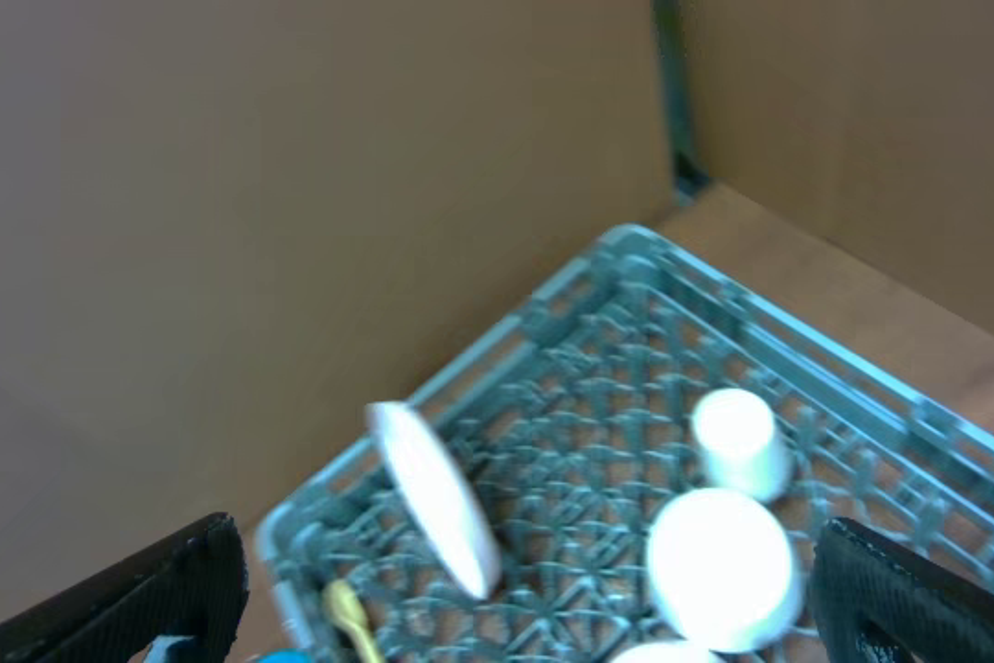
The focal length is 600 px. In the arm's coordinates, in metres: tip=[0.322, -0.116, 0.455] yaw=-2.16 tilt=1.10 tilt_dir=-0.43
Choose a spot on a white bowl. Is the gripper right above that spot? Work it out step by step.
White bowl: at (722, 562)
Spot straight below the gripper: below the picture
Error right in the picture ≈ 0.030 m
Error up in the picture ≈ 0.096 m
Picture right, in the arm's axes = (cos(yaw), sin(yaw)) = (cos(-2.16), sin(-2.16)) = (-0.556, -0.831)
Picture up, in the arm's axes = (-sin(yaw), cos(yaw)) = (0.831, -0.556)
Move = error right * picture right + error up * picture up = 0.030 * (-0.556, -0.831) + 0.096 * (0.831, -0.556) = (0.063, -0.078) m
Goal = tip + move = (0.322, -0.116) + (0.063, -0.078) = (0.385, -0.194) m
Length of the move = sqrt(0.063^2 + (-0.078)^2) = 0.100 m
Lined up (within 0.02 m)? 0.100 >= 0.02, so no
